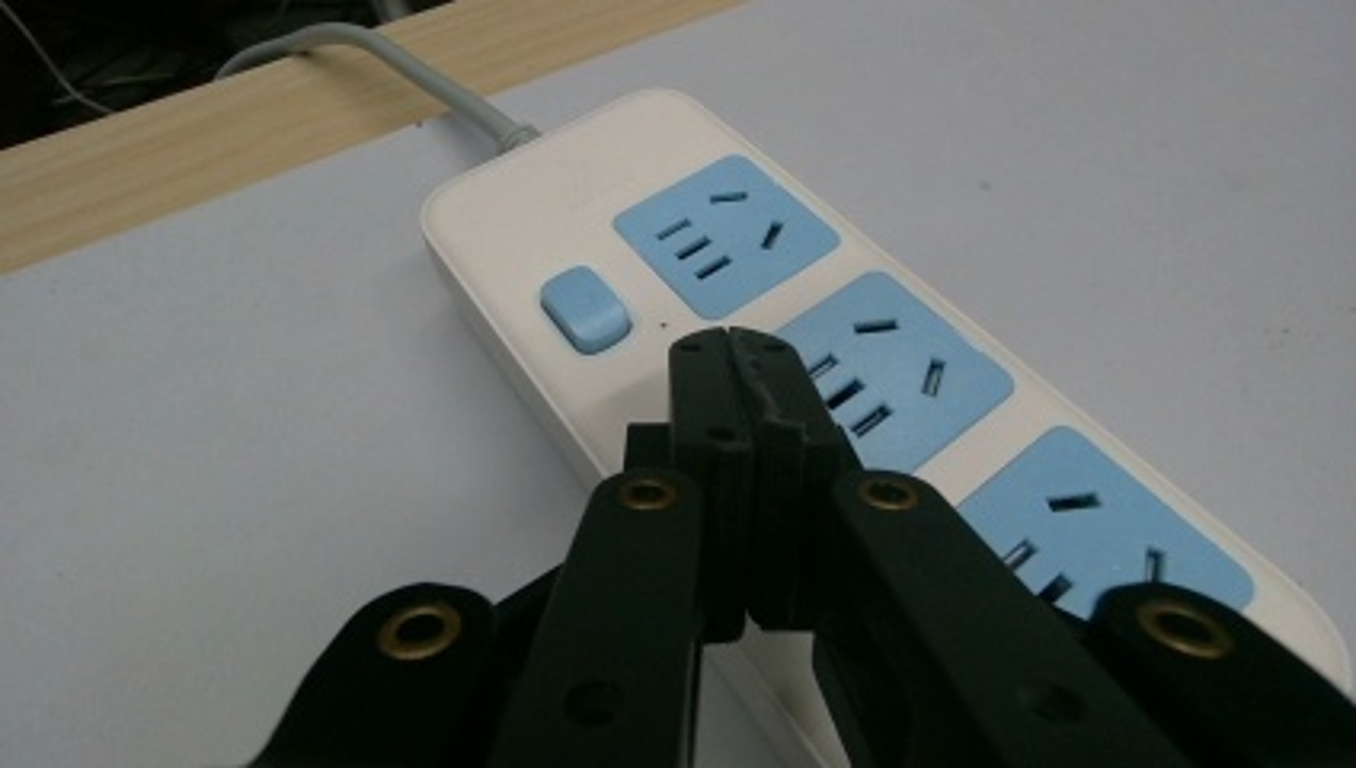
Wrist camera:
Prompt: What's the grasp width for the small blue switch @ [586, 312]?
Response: 0.012m.

